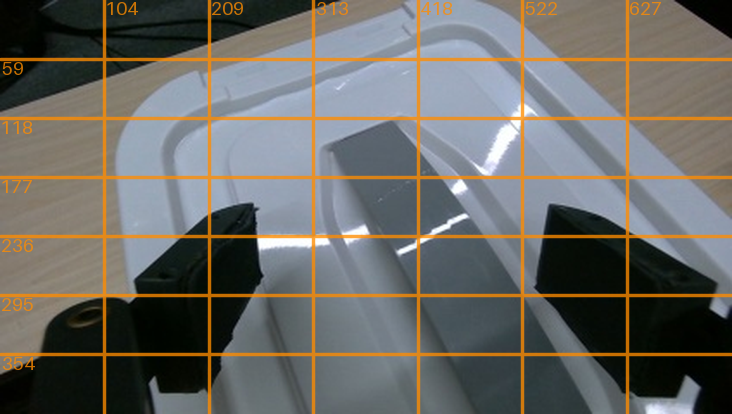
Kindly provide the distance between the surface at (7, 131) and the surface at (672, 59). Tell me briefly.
57.7 cm or so.
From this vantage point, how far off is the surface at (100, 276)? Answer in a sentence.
I'd say 25.0 cm.
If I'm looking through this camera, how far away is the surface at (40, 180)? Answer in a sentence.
The depth is 28.8 cm.
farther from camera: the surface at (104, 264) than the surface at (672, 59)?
no
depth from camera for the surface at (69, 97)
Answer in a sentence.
I'd say 32.9 cm.
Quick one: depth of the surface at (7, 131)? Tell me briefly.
Estimated at 31.2 cm.
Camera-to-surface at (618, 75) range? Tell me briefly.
Roughly 32.4 cm.
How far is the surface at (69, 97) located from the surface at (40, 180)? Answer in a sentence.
The distance is about 8.8 cm.
